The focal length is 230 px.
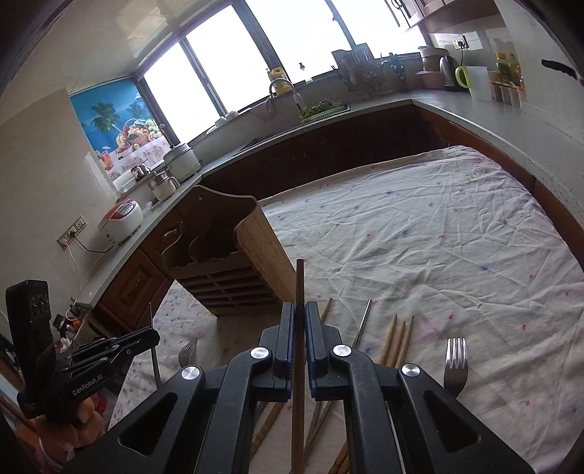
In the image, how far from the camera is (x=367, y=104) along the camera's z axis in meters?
1.028

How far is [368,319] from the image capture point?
235 millimetres

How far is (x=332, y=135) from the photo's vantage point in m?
1.100

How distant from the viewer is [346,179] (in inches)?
19.52

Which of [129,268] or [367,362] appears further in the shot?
[129,268]

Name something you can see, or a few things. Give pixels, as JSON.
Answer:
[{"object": "wooden chopstick", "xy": [299, 284]}]

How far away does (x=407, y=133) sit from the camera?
0.984m

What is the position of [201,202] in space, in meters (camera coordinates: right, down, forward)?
(-0.124, -0.062, 0.269)

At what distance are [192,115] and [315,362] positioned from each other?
2468 millimetres

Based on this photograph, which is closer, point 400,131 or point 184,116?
point 400,131

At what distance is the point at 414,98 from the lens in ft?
2.732

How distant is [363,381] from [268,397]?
3.2 cm

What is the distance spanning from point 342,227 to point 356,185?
0.144 m

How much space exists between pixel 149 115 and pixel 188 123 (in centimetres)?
47.0

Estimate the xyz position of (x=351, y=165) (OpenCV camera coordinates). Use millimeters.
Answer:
(312, -487, 1200)

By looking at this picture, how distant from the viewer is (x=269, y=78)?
1.352m

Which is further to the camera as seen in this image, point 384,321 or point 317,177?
point 317,177

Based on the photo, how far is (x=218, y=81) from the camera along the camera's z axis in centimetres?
155.3
